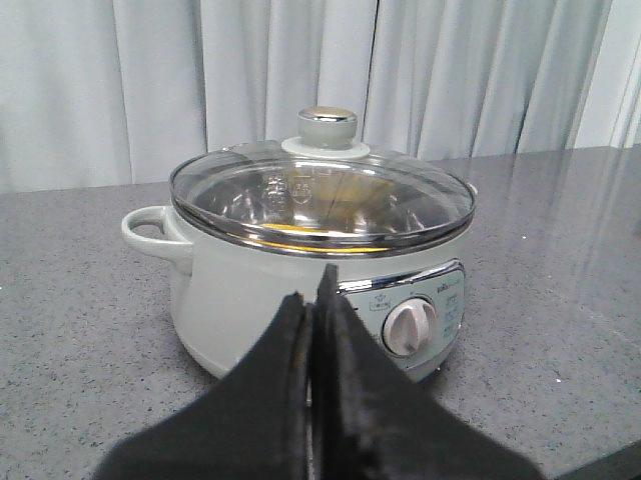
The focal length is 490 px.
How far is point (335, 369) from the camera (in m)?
0.092
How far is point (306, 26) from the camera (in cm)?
81.1
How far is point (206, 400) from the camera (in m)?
0.071
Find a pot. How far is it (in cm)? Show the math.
Position in the image: (227, 260)
Edge pixels: (125, 239), (462, 244)
Apparent span = sqrt((462 - 125)^2 + (244 - 239)^2) = 337 px
Actual span: about 22.9 cm
Depth = focal length * actual span / apparent span = 490 * 22.9 / 337 = 33.3 cm
